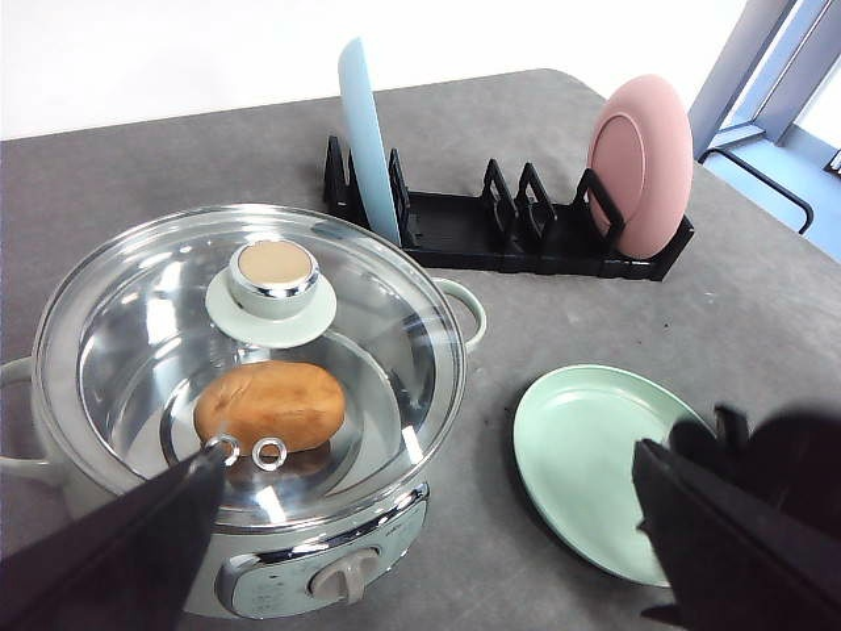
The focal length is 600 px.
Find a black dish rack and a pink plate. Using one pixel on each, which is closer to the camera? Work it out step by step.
Black dish rack: pixel (494, 230), depth ~ 70.3 cm
Pink plate: pixel (640, 147), depth ~ 61.5 cm
Depths: 61.5 < 70.3
Closer: pink plate
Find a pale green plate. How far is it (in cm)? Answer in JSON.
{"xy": [582, 417], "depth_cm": 55.2}
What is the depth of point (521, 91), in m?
1.05
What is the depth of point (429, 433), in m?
0.35
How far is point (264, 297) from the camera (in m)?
0.31
